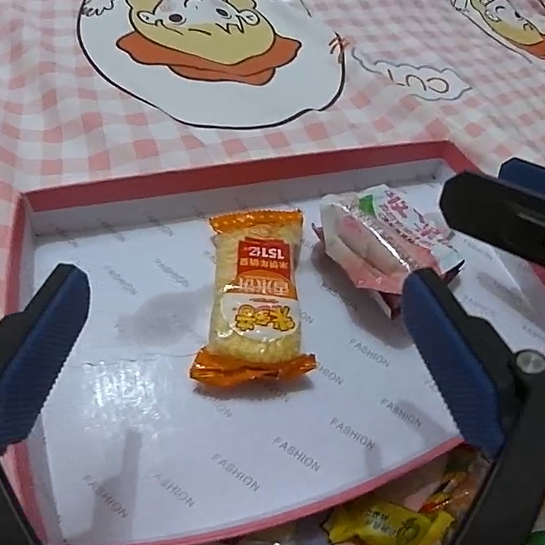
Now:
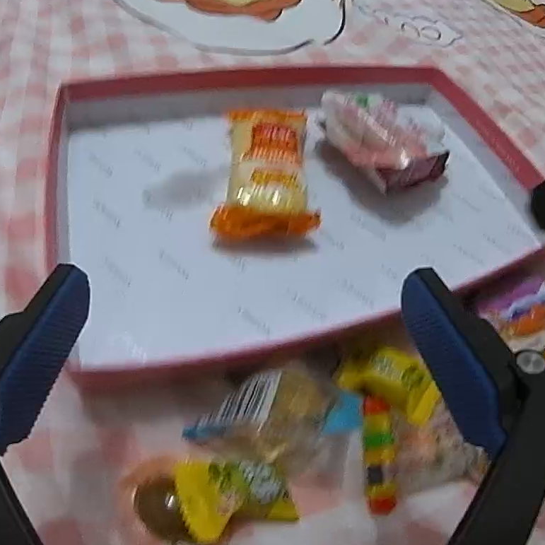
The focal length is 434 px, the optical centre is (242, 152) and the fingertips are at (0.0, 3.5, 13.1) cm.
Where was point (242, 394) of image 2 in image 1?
out of view
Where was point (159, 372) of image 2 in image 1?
out of view
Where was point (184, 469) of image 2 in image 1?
out of view
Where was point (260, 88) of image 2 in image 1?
[249, 185]
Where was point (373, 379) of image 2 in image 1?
[366, 534]
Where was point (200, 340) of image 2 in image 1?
[182, 510]
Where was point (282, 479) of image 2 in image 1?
out of view
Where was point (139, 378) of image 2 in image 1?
out of view
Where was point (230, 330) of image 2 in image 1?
[214, 495]
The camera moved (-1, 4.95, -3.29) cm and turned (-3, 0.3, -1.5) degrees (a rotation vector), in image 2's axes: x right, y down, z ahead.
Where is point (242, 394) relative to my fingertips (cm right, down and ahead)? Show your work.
Match in image 1: out of view, so can't triangulate
Depth by eye ≈ 13.9 cm
Right of the camera ≈ 0.0 cm
Down from the camera ≈ 8.7 cm
Offset = (right, down, depth) − fingertips = (0.0, 8.7, 13.9) − (0.0, 3.5, 13.1) = (0.0, 5.2, 0.8) cm
Would the fingertips close on that exact spot? no
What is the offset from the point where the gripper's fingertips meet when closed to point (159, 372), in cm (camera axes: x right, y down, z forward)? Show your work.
Match in image 1: out of view, so can't triangulate
Depth by eye ≈ 13.5 cm
Right of the camera ≈ -2.9 cm
Down from the camera ≈ 7.7 cm
Offset = (right, down, depth) − fingertips = (-2.9, 7.7, 13.5) − (0.0, 3.5, 13.1) = (-2.9, 4.2, 0.4) cm
Would the fingertips close on that exact spot? no
